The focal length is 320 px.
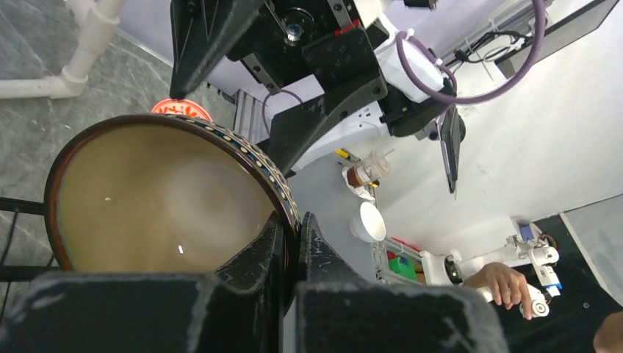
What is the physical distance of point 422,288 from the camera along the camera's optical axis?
33mm

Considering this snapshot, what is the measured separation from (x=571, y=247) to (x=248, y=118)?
2.482 meters

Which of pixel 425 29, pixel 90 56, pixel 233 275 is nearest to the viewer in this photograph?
pixel 233 275

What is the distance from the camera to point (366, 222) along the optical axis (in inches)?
35.15

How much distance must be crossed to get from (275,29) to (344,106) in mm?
76

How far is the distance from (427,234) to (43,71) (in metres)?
2.265

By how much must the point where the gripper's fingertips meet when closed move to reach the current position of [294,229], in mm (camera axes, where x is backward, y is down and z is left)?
(29, 2, 0)

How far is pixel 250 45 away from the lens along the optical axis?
0.235 metres

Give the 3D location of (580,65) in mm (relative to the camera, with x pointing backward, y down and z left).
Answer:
(-1163, -421, -999)

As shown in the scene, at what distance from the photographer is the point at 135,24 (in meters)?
0.683

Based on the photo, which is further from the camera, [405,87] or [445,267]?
[445,267]

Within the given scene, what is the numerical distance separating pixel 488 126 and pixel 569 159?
2.031ft

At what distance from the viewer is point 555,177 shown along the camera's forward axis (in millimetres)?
1789

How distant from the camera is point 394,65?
1.359 feet

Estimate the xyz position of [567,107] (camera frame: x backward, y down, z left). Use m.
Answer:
(-1.334, -0.304, -1.093)

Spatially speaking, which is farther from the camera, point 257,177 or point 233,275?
point 257,177

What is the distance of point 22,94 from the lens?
450 millimetres

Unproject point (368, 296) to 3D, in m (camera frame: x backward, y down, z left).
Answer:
(-0.033, 0.012, -0.006)

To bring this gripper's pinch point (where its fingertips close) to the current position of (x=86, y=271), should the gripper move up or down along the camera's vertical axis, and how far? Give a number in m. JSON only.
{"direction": "down", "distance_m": 0.025}

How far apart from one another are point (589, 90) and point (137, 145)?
5.507 feet

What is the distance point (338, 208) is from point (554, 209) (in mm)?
1962

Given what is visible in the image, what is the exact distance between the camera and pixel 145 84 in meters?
0.632

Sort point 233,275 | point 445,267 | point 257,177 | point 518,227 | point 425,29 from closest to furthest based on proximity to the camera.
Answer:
point 233,275, point 257,177, point 425,29, point 445,267, point 518,227

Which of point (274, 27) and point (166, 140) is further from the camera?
point (274, 27)

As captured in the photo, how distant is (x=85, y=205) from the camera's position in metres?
0.141

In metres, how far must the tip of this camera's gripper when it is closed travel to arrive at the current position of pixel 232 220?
0.038

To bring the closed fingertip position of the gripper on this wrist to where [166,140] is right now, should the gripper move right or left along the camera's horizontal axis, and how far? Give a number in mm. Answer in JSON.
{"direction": "left", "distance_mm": 58}
